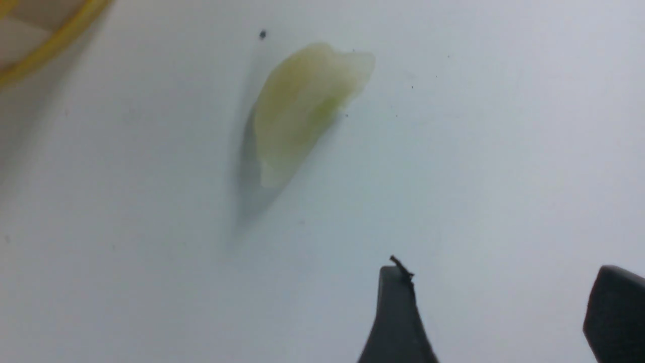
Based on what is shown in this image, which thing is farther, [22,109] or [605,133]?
[605,133]

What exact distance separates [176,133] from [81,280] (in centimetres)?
7.2

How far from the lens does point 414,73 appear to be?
0.194 m

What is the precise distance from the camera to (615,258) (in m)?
0.220

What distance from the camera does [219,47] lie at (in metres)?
0.182

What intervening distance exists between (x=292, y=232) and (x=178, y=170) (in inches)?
2.13

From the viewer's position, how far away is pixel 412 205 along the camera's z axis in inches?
7.99

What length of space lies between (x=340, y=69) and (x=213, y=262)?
0.097 m

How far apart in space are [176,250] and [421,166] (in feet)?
0.365

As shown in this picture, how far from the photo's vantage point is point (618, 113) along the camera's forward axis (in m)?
0.209

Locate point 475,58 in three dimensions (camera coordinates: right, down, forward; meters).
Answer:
(0.065, -0.056, 0.197)

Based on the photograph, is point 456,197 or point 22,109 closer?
point 22,109

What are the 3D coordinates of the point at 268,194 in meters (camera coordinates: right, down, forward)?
(-0.025, 0.003, 0.193)

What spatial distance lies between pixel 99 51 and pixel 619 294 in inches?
7.32

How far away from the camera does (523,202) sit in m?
0.210

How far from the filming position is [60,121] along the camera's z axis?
0.580 feet

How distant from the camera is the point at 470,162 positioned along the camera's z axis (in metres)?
0.203

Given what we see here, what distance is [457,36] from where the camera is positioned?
0.194m

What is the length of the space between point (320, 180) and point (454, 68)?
7.5 cm

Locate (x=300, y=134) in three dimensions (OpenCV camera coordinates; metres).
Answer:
(-0.011, -0.022, 0.189)

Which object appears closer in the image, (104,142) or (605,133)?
(104,142)
